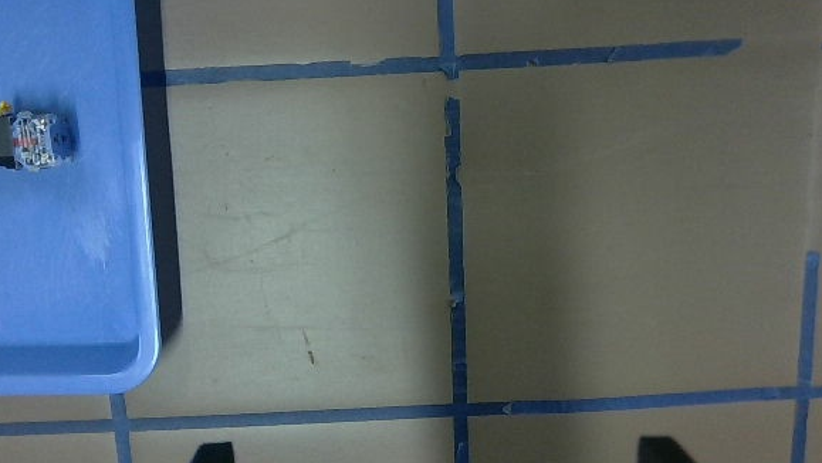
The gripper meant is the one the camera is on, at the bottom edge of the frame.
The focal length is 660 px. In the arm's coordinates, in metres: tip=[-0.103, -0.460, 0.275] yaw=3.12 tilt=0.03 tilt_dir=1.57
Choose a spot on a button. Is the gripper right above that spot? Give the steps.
Button: at (0, 139)
Spot straight below the gripper: (401, 241)
Error right in the picture ≈ -0.243 m
Error up in the picture ≈ 0.073 m
Picture right, in the arm's axes = (cos(yaw), sin(yaw)) = (cos(3.12), sin(3.12)) = (-1.000, 0.022)
Picture up, in the arm's axes = (-sin(yaw), cos(yaw)) = (-0.022, -1.000)
Move = error right × picture right + error up × picture up = -0.243 × (-1.000, 0.022) + 0.073 × (-0.022, -1.000) = (0.241, -0.078) m
New position = tip + move = (-0.103, -0.460) + (0.241, -0.078) = (0.138, -0.538) m
Length of the move = √(0.241² + (-0.078)²) = 0.253 m
Lined up (within 0.02 m)? 0.253 ≥ 0.02, so no
